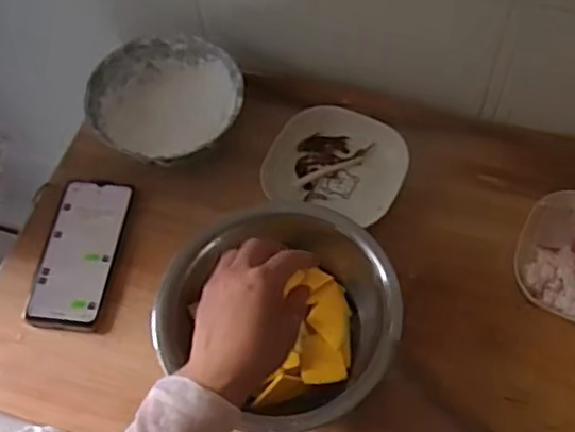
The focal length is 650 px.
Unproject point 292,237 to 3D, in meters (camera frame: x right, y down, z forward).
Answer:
(0.006, 0.023, 0.661)

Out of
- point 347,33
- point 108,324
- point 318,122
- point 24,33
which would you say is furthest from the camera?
point 347,33

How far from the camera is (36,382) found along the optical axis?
2.091ft

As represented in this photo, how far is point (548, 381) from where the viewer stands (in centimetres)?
58.5

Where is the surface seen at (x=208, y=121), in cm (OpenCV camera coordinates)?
(-8.1, -9.8, 71.2)

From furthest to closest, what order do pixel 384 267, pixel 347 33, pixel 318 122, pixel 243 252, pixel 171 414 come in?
pixel 347 33 → pixel 318 122 → pixel 384 267 → pixel 243 252 → pixel 171 414

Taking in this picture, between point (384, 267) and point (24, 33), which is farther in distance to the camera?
point (24, 33)

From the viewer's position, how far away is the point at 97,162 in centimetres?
74.8

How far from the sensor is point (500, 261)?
623 millimetres

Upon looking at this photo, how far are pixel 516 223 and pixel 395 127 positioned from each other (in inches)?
7.00

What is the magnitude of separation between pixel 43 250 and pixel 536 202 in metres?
0.507

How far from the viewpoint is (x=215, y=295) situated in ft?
1.560

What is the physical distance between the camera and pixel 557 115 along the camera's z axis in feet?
4.015

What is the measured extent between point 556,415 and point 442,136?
0.321 metres

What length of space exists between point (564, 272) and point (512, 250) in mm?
56

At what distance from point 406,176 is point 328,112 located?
0.118 meters

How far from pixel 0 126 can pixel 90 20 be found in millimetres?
223

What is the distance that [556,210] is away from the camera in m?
0.655

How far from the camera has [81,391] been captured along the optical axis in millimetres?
638

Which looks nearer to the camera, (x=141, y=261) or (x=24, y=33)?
(x=141, y=261)

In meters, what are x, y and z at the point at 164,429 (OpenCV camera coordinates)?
(-0.075, 0.131, 0.401)

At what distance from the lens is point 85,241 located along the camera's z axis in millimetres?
693
